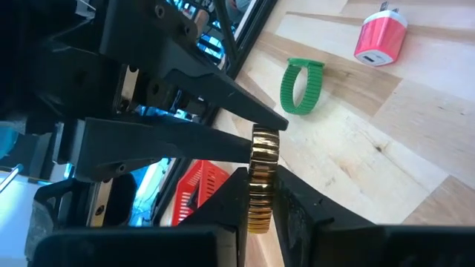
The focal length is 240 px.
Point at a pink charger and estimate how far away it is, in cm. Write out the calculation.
Position in the image: (384, 26)
Opposite edges: (362, 28), (402, 42)
Size in the image = √((402 - 362)² + (42 - 28)²) = 42 px
Physical size ≈ 3.4 cm
Distance = focal length × physical size / size in the image = 240 × 3.4 / 42 = 19.4 cm
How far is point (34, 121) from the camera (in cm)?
10.6
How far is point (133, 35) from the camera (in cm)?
9.1
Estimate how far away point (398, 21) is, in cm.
19.4
